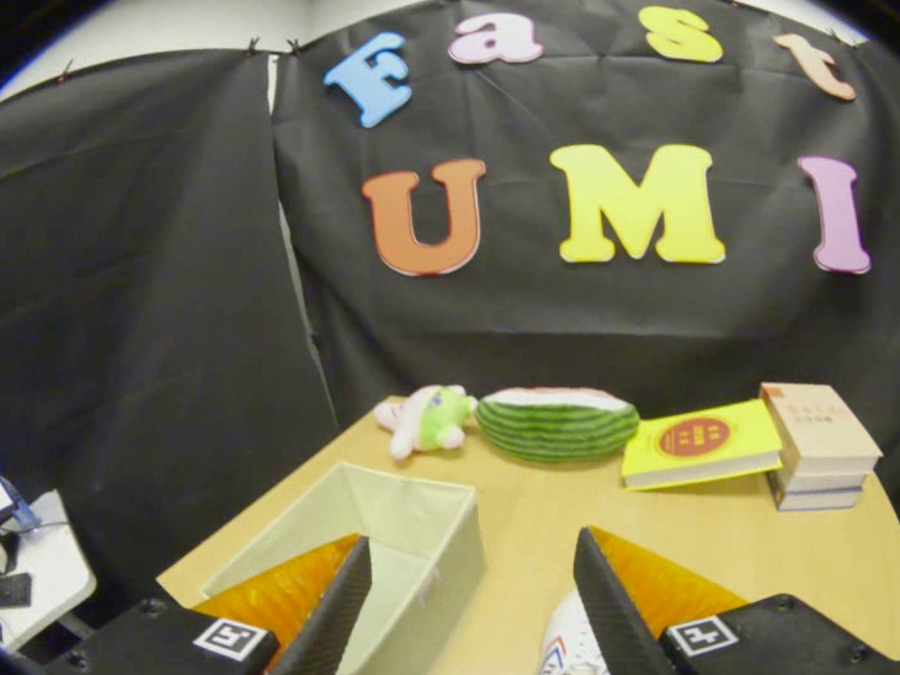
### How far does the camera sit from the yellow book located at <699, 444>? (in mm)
578mm.

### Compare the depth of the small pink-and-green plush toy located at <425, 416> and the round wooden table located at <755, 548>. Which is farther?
The small pink-and-green plush toy.

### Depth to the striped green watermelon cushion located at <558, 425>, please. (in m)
0.645m.

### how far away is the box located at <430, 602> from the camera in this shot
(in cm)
32.7cm.

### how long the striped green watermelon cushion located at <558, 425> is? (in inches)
11.3in.

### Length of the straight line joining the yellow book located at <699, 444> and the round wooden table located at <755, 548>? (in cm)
23.2cm.

